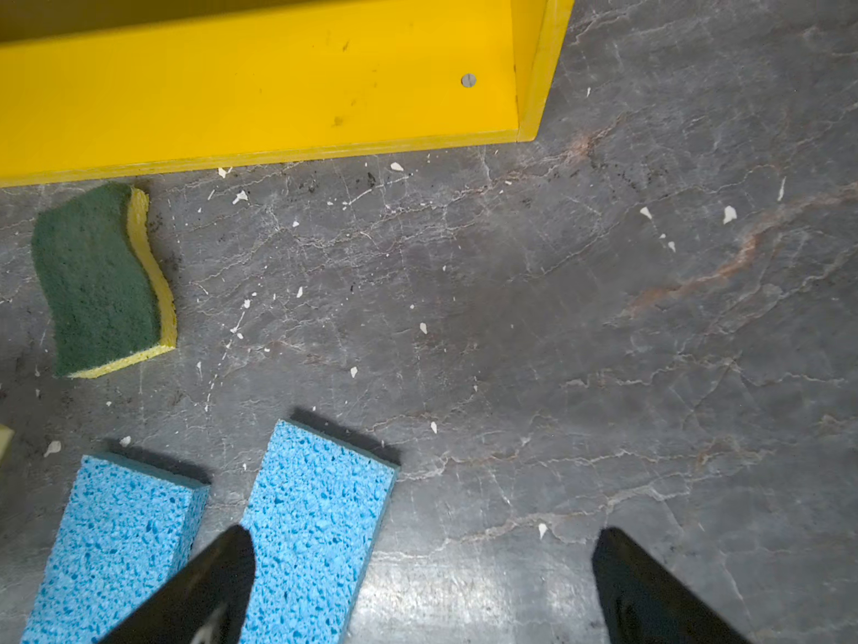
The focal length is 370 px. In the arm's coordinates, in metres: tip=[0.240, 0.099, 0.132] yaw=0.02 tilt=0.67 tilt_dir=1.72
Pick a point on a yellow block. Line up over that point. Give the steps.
Yellow block: pixel (289, 81)
Spot straight below the gripper: (453, 468)
Offset right in the picture ≈ -0.111 m
Offset up in the picture ≈ 0.237 m
Picture right, in the arm's axes = (cos(yaw), sin(yaw)) = (cos(0.02), sin(0.02)) = (1.000, 0.020)
Picture up, in the arm's axes = (-sin(yaw), cos(yaw)) = (-0.020, 1.000)
Move = offset right × picture right + offset up × picture up = -0.111 × (1.000, 0.020) + 0.237 × (-0.020, 1.000) = (-0.116, 0.235) m
Goal = tip + move = (0.240, 0.099) + (-0.116, 0.235) = (0.124, 0.334) m
Length of the move = √((-0.116)² + 0.235²) = 0.262 m
Lined up before the move (within 0.02 m)? 0.262 ≥ 0.02, so no
